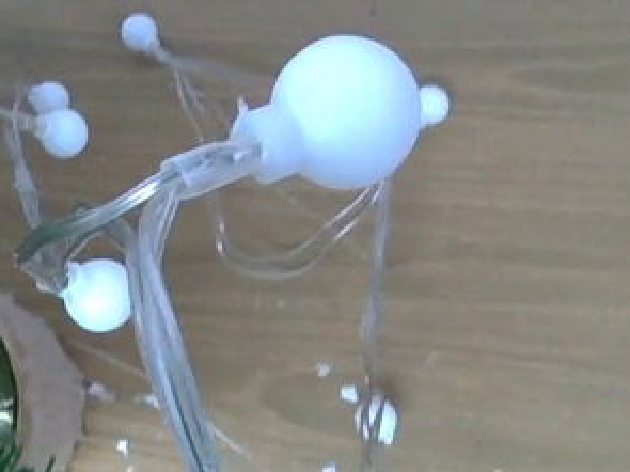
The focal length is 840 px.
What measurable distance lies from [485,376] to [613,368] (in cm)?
4.7

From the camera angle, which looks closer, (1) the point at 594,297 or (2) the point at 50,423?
(2) the point at 50,423

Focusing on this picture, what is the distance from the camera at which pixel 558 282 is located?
328 millimetres

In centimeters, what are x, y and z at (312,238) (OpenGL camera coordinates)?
(-0.1, -0.1, -34.4)

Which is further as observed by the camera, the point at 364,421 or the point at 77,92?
the point at 77,92

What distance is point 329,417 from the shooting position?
331 mm

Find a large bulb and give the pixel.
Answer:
(347, 112)

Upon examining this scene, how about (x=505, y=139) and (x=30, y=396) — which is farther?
(x=505, y=139)

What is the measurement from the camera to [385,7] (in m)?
0.357

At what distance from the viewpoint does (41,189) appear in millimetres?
364

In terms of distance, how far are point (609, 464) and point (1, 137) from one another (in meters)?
0.289

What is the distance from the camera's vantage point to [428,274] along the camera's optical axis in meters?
0.335

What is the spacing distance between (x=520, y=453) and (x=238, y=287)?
12.8cm

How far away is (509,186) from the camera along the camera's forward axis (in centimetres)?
33.7

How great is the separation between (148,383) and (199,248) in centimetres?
6.0

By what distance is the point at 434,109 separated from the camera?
1.123 ft

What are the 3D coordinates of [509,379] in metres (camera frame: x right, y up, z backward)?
(0.074, -0.055, -0.324)

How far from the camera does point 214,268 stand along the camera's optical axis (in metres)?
0.348

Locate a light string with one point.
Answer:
(174,385)
